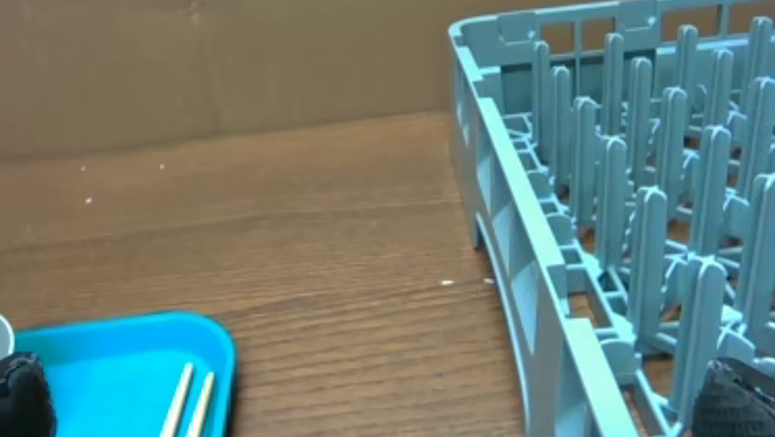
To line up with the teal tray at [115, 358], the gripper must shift left.
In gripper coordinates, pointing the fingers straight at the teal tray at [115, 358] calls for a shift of 145 mm to the left and 194 mm down.
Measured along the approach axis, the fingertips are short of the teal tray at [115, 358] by 220 mm.
